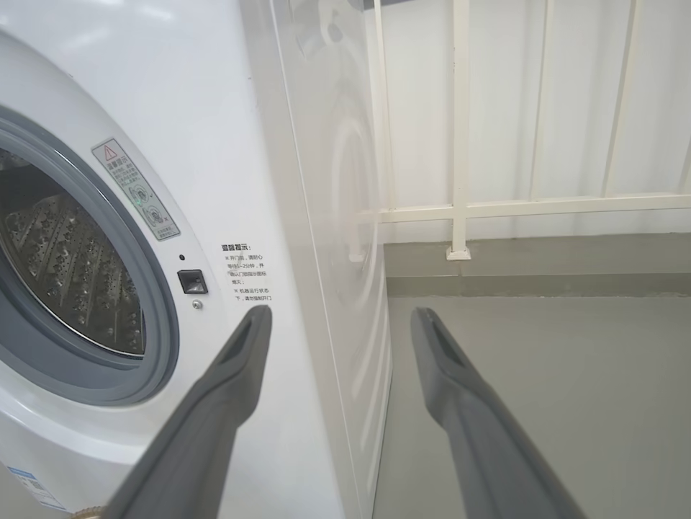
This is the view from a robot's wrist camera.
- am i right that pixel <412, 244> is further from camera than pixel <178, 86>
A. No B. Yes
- B
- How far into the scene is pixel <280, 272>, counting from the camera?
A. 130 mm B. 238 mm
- B
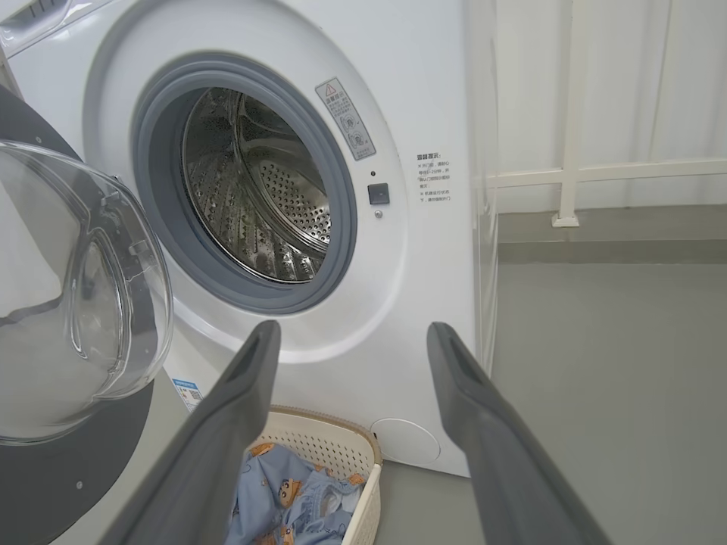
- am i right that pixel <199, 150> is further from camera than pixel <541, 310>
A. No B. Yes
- A
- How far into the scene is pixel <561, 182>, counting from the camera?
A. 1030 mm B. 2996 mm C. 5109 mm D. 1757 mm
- A
